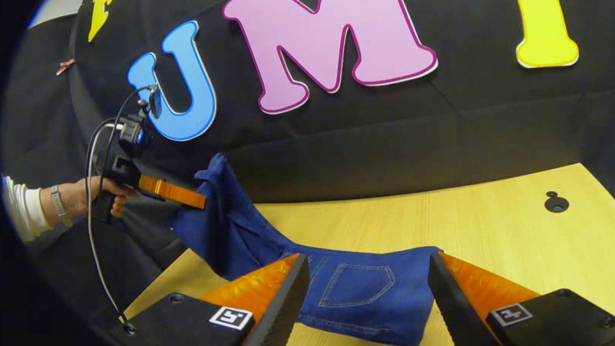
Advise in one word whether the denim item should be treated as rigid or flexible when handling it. Flexible
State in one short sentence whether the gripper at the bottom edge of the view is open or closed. The gripper is open.
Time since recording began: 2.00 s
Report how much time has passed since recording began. 2.00 s
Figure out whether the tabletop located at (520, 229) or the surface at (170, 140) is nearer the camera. the tabletop located at (520, 229)
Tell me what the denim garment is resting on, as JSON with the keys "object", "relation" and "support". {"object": "denim garment", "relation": "on", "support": "wooden table"}
